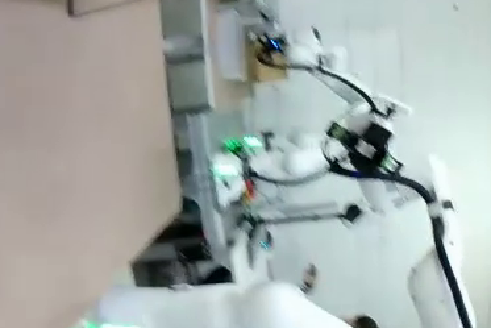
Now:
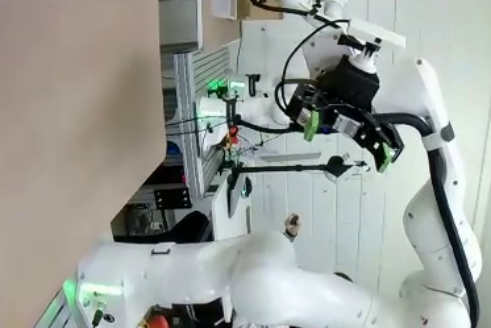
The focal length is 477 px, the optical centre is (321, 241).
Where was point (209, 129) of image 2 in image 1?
[226, 185]
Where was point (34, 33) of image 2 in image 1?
[50, 95]
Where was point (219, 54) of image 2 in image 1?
[232, 114]
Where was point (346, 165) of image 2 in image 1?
[362, 212]
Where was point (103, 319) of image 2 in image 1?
out of view
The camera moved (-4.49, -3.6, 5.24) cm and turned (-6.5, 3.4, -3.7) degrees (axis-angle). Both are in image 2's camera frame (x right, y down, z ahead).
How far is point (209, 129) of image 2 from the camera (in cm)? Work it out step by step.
Match in image 1: (226, 185)
Lens distortion: small
Without the rotation = (226, 185) rotated by (6.5, -3.4, 3.7) degrees = (200, 121)
Parallax in x = 200 - 209 = -9 px, too small to triangulate
Estimated depth ≈ 182.0 cm
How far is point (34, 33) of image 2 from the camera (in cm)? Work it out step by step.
Match in image 1: (50, 95)
Lens distortion: too large to triangulate
Estimated depth ≈ 39.1 cm
